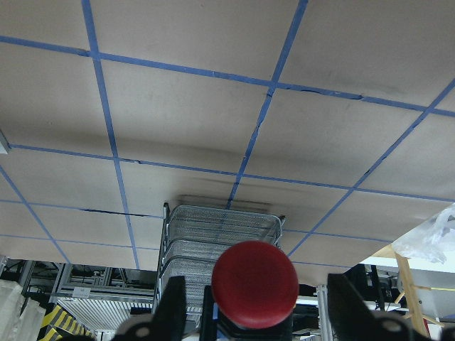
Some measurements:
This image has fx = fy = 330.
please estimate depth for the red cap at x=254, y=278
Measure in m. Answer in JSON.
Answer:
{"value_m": 0.193}
